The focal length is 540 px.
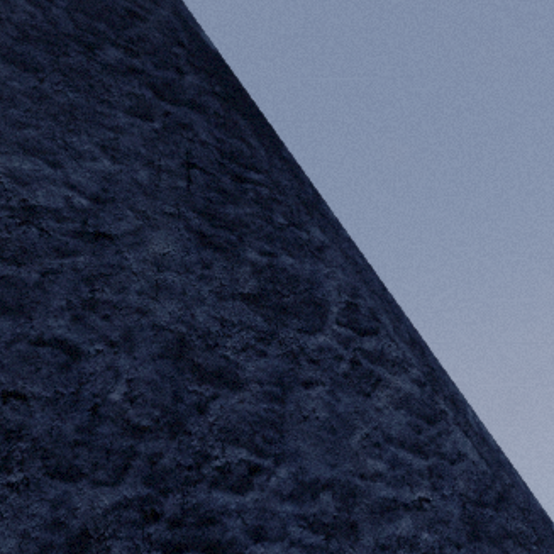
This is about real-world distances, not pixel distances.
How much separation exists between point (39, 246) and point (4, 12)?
1205 mm

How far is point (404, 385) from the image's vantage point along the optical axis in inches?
112

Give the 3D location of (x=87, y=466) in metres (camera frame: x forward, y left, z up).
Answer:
(1.82, 0.66, -0.67)

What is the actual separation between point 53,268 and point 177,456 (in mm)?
872

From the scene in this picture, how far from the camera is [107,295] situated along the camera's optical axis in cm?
217

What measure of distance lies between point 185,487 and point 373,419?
1047 mm

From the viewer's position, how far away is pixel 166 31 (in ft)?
10.2

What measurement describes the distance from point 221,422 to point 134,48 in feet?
6.51

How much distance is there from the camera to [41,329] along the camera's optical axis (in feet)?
6.45

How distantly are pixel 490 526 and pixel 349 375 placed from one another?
1.08 meters

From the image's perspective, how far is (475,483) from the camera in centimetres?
279

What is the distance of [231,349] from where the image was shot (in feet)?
7.76

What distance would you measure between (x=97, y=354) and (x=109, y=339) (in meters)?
0.08

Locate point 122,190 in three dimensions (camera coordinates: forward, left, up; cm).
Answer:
(245, 69, 37)

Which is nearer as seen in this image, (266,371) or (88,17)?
(266,371)

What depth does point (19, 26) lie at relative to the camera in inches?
101

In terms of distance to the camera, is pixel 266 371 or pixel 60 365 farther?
pixel 266 371

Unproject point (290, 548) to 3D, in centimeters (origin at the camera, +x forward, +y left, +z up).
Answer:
(208, -5, -109)

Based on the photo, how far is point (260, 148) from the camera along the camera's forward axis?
10.1 ft

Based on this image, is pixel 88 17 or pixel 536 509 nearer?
pixel 88 17

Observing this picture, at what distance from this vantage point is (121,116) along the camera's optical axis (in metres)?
2.65

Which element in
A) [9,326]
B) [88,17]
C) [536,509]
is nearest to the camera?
[9,326]

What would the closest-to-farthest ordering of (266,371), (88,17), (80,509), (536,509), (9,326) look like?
1. (80,509)
2. (9,326)
3. (266,371)
4. (88,17)
5. (536,509)
